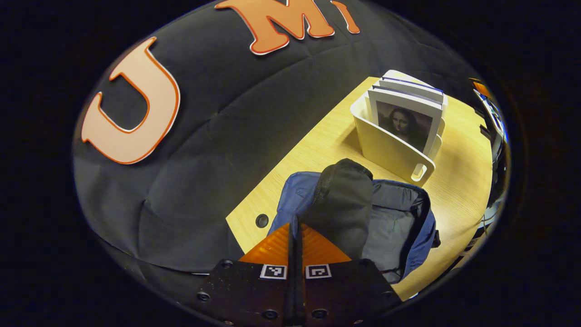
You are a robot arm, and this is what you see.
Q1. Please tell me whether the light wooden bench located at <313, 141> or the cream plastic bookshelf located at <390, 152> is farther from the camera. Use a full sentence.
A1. Of the two, the light wooden bench located at <313, 141> and the cream plastic bookshelf located at <390, 152>, the farther is the light wooden bench.

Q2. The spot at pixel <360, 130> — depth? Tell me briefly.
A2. The spot at pixel <360, 130> sits 32.5 centimetres from the camera.

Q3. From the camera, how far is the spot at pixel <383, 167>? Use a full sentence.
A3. The camera sees the spot at pixel <383, 167> at a depth of 37.4 centimetres.

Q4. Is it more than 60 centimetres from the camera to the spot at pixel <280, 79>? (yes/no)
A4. no

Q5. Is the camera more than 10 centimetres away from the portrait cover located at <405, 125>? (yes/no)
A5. yes

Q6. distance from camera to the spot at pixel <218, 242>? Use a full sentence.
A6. The spot at pixel <218, 242> lies at roughly 48.6 centimetres from the camera.

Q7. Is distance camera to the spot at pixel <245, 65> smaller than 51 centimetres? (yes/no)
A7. yes

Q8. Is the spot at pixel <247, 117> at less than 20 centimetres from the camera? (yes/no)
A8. no

